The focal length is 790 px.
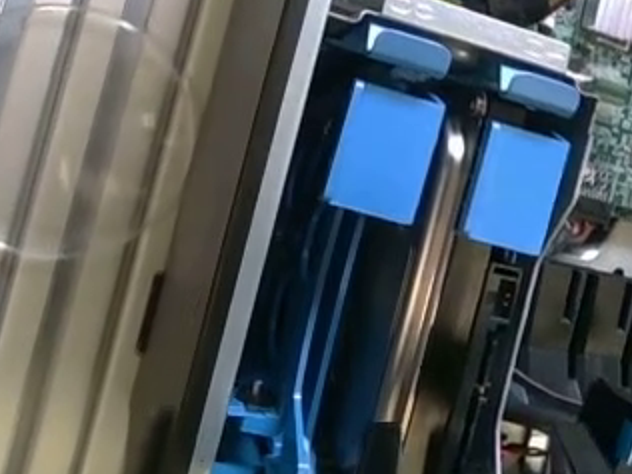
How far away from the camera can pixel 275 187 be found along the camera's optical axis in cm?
14.6

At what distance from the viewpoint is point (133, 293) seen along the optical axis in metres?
0.317

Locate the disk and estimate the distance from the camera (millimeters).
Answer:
(417, 325), 176 millimeters

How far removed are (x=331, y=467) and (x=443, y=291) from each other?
0.173ft

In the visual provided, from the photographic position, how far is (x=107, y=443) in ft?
1.064

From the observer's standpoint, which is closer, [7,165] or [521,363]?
[521,363]

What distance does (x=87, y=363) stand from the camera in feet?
1.044

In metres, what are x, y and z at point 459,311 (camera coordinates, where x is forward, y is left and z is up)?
(0.176, -0.032, -0.016)

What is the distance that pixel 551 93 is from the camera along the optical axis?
160 millimetres

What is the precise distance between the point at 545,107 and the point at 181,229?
0.140 metres

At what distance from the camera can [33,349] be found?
31.4 centimetres

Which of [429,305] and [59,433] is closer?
[429,305]

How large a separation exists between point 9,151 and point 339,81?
0.180 meters

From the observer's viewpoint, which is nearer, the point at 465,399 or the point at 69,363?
the point at 465,399

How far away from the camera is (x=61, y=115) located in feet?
0.991

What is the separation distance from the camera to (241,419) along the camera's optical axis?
19.7 centimetres

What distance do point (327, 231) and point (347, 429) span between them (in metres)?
0.046

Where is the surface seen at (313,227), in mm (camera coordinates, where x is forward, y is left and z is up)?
(192, 0, 3)
